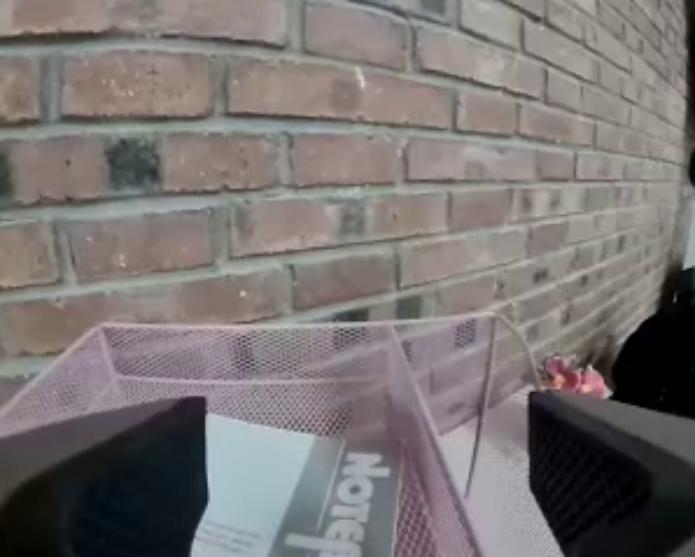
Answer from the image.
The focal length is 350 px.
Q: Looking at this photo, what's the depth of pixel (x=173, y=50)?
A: 216 mm
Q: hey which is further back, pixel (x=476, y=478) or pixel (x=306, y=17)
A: Pixel (x=476, y=478)
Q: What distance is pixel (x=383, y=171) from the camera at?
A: 334 mm
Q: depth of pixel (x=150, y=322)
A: 278 mm
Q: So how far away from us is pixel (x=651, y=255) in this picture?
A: 857 mm
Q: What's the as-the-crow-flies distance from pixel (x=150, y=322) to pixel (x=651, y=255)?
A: 1240 mm
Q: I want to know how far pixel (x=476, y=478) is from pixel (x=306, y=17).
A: 570 mm
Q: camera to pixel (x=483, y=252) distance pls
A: 444 mm
